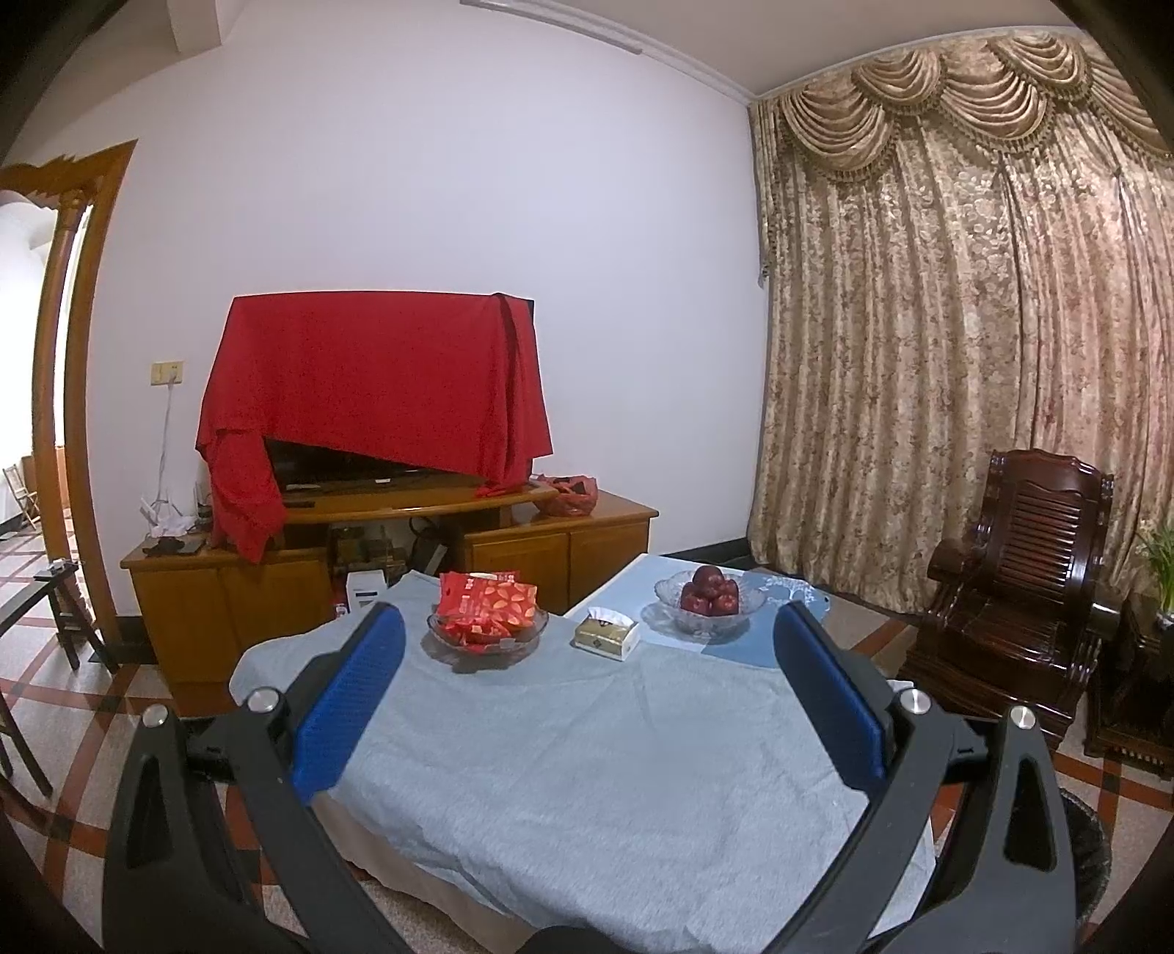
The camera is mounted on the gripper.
How far away does the small cream tissue box sit from the point where this was shot?
[A] 42.6 centimeters
[B] 91.6 centimeters
=> B
How far away does the wooden sideboard near column 250, row 604 sit from the point where this was shot?
[A] 72.5 centimeters
[B] 115.0 centimeters
[C] 182.7 centimeters
=> B
will need to grip the small cream tissue box, how wide is it
[A] 6.8 centimeters
[B] 13.4 centimeters
[C] 26.4 centimeters
=> B
Length of the straight line joining the wooden sideboard near column 250, row 604 and the small cream tissue box near column 609, row 634?
[A] 515.4 centimeters
[B] 249.3 centimeters
[C] 120.6 centimeters
=> C
